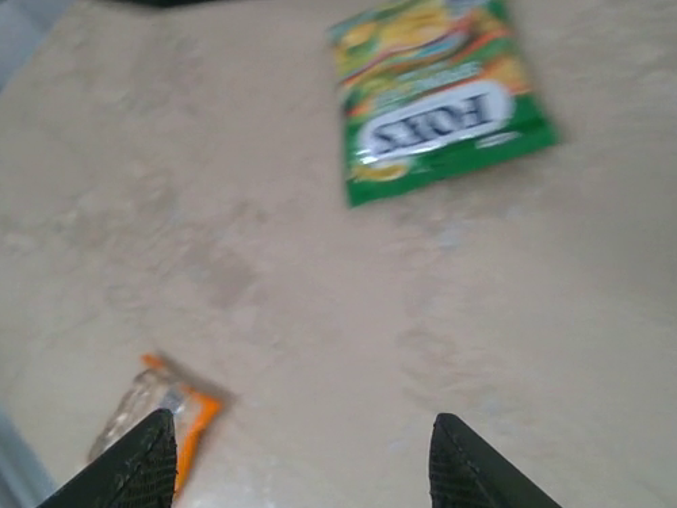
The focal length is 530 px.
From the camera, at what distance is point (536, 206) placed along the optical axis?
1.105ft

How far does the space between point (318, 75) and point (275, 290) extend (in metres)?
0.183

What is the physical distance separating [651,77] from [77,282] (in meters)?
0.448

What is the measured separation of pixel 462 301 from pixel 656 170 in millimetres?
134

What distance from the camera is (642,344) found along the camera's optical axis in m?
0.292

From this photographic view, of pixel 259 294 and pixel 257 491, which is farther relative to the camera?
pixel 259 294

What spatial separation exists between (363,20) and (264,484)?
0.335 m

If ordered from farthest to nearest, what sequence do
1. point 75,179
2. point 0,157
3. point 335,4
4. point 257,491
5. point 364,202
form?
1. point 0,157
2. point 75,179
3. point 335,4
4. point 364,202
5. point 257,491

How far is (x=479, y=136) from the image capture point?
13.78 inches

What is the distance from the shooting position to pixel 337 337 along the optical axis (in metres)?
0.348

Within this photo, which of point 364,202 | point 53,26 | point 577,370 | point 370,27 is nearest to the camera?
point 577,370

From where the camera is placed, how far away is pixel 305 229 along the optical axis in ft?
1.265

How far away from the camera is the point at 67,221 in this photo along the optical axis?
1.548 feet

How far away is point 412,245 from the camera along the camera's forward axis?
354mm

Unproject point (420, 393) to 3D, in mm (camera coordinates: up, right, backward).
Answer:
(-83, 48, -319)

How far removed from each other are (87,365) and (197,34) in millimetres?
320

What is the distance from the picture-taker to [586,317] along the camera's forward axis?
305 mm

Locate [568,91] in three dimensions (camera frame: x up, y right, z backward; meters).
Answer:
(0.106, 0.149, -0.358)

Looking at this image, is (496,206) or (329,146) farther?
(329,146)

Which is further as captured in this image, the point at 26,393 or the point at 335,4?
the point at 335,4

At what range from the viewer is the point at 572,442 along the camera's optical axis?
28.5cm

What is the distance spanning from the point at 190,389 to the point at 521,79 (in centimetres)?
29.7

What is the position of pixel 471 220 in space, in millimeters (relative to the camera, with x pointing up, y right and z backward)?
(22, 84, -347)
